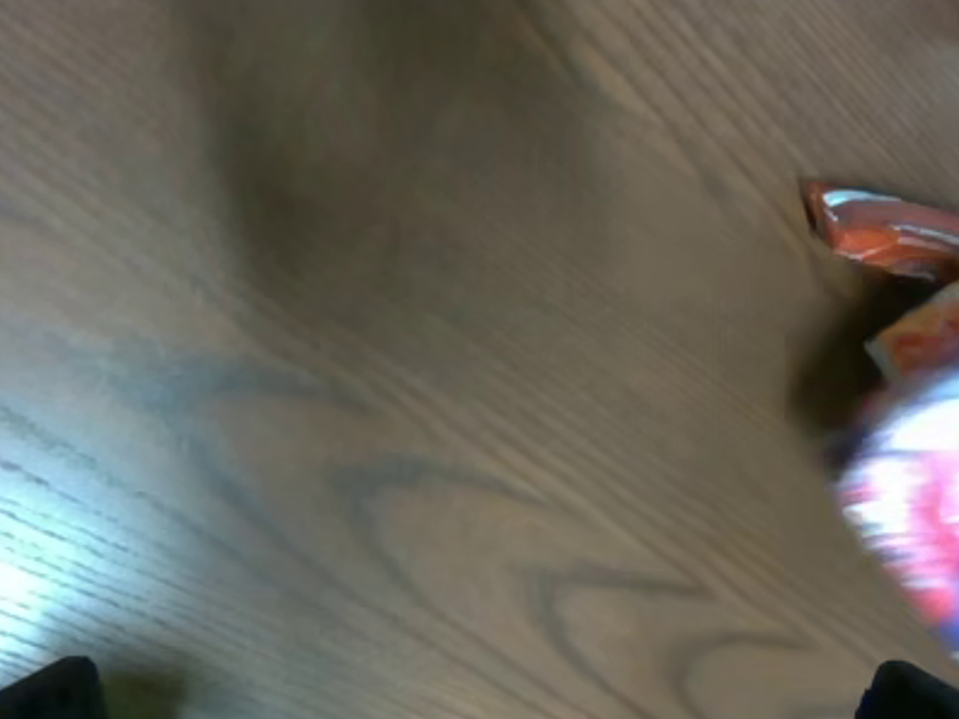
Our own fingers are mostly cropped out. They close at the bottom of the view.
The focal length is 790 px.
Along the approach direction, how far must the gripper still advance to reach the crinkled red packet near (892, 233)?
344 mm
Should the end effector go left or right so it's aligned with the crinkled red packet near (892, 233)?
right
